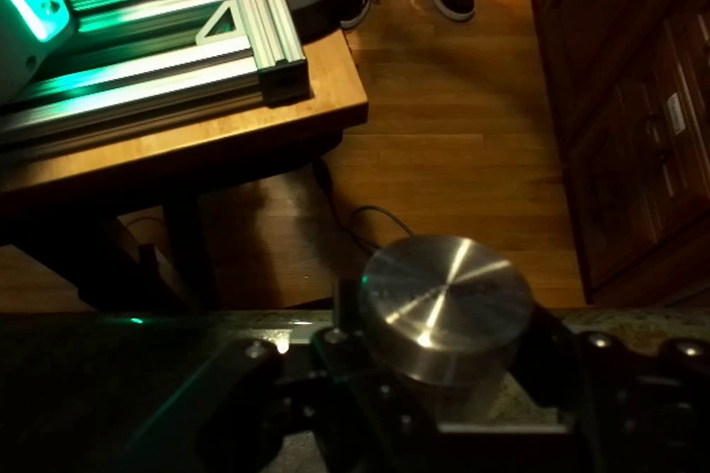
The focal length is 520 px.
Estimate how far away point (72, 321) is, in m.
0.342
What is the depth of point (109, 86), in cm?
38.4
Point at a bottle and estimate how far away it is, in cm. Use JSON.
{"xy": [437, 371], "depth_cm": 13.0}
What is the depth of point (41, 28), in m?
0.378
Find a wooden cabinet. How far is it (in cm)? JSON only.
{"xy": [649, 157], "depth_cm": 97.5}
